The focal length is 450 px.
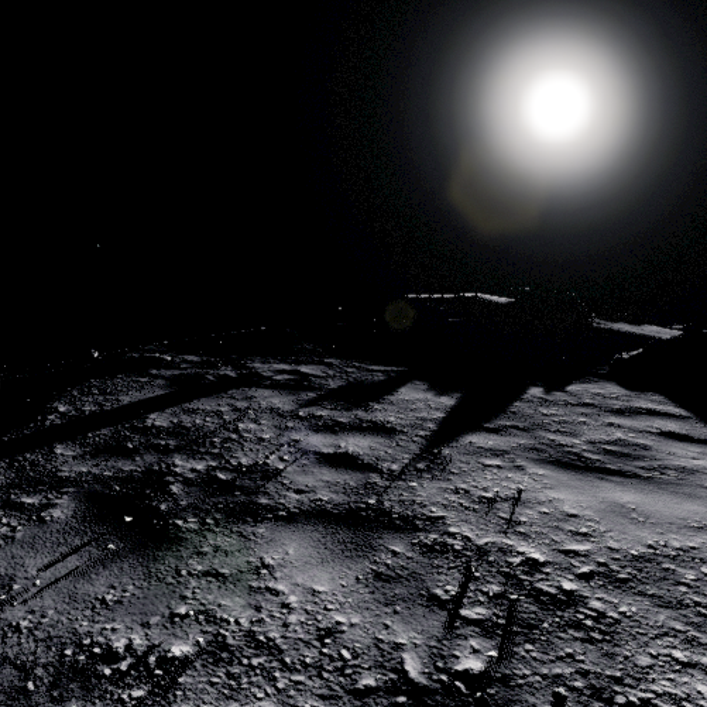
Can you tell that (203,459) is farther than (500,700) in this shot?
Yes

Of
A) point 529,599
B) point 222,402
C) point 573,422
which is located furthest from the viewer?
point 222,402

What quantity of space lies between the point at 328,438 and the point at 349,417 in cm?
84

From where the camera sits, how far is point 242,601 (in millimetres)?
2363

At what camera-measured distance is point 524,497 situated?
3.60 metres

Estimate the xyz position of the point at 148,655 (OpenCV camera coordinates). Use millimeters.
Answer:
(-927, 1380, 1994)

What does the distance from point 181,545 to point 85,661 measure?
3.21 ft

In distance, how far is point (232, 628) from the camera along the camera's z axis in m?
2.16

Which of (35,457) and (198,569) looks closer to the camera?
(198,569)

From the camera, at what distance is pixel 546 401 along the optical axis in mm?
6851

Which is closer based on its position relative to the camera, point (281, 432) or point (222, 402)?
point (281, 432)

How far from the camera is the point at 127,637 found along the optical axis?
2.11 m

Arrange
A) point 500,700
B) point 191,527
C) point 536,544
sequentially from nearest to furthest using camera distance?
point 500,700, point 536,544, point 191,527

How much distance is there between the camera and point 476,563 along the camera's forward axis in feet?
8.88

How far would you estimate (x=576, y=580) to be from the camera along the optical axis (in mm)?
2513

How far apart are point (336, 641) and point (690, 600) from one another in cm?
188

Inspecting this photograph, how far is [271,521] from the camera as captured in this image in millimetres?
3262

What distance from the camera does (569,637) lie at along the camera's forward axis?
6.85 ft

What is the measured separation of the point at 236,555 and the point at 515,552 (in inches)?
70.0

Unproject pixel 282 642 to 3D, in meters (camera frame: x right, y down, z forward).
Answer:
(-0.33, 1.37, 2.07)

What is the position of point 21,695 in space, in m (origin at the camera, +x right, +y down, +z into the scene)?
(-1.36, 1.41, 1.80)

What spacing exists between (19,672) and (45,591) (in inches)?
23.5

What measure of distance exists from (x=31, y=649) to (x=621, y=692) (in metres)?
2.59
